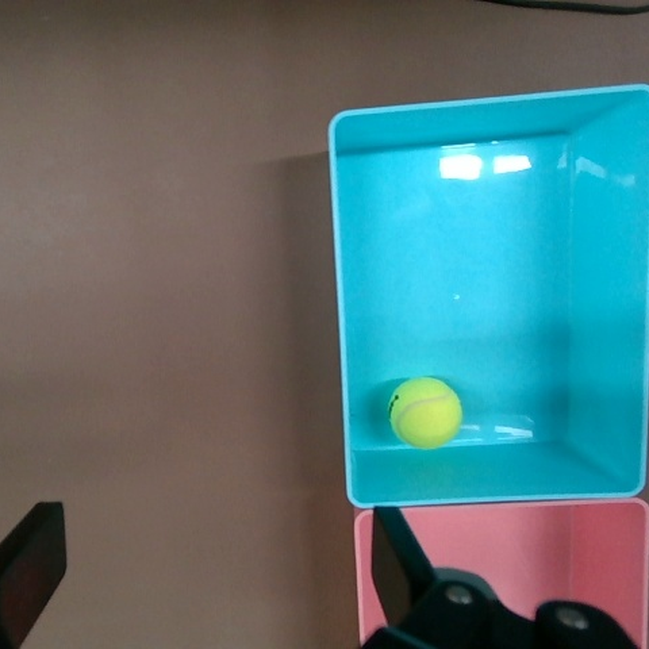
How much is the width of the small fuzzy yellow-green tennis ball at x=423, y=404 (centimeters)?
6.3 centimeters
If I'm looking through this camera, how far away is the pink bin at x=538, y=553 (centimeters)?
53.4 centimeters
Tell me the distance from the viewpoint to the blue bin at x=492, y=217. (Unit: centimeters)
48.8 centimeters
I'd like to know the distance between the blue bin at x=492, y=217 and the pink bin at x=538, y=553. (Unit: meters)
0.347 meters
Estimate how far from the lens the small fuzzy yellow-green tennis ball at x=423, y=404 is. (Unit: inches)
18.0 inches
